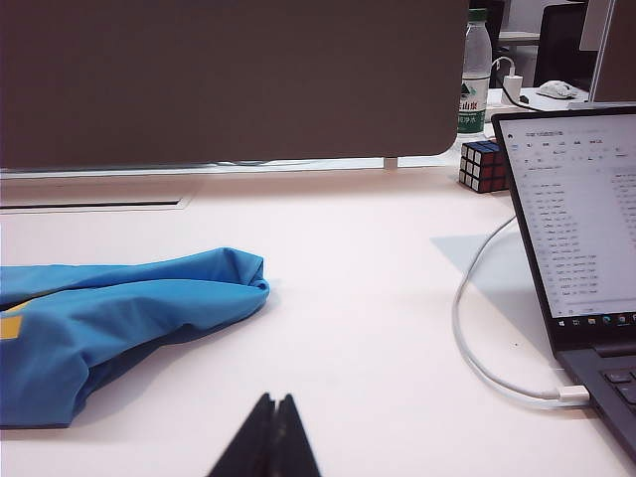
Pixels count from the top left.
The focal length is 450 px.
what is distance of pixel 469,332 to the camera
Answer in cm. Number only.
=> 36.9
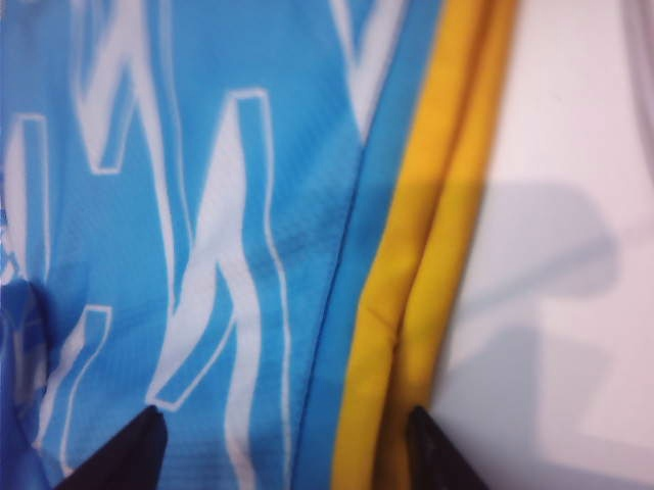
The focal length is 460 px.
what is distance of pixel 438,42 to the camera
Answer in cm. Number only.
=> 11.6
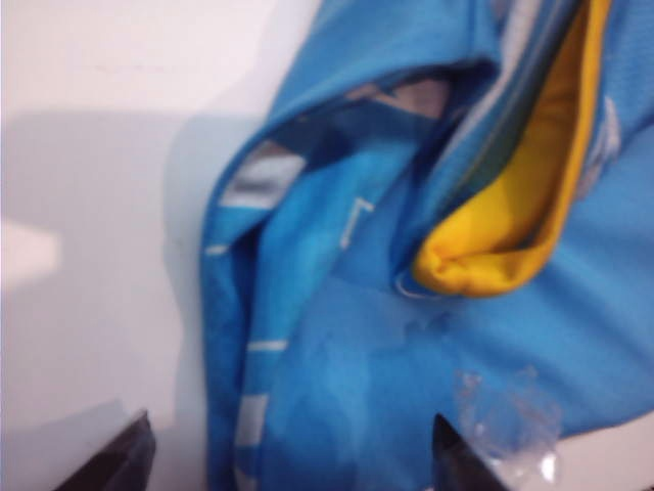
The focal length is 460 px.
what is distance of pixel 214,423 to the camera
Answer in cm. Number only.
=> 11.5
